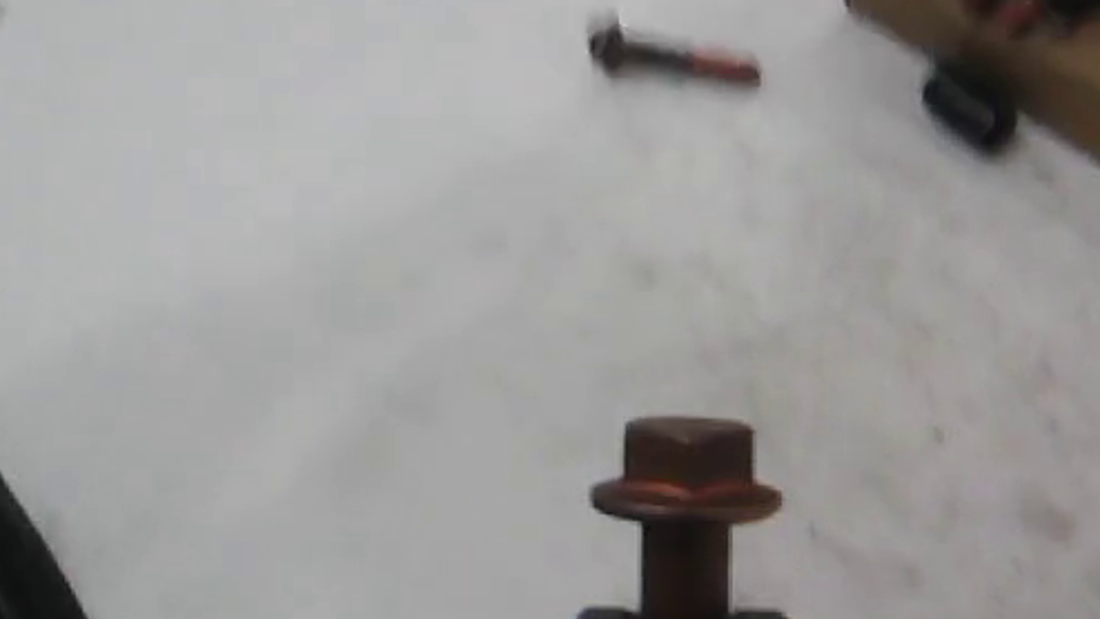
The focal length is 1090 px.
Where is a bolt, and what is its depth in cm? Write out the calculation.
Location: (620, 50)
Edge pixels: (588, 39), (737, 83)
Span in the image = sqrt((737 - 588)^2 + (83 - 39)^2) = 155 px
Actual span: about 7.1 cm
Distance from the camera = focal length * actual span / span in the image = 1090 * 7.1 / 155 = 49.9 cm
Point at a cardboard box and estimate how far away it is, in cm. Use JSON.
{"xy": [1098, 83], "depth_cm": 38.0}
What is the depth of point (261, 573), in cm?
40.1
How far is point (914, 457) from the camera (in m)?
0.371
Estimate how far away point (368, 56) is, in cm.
52.9
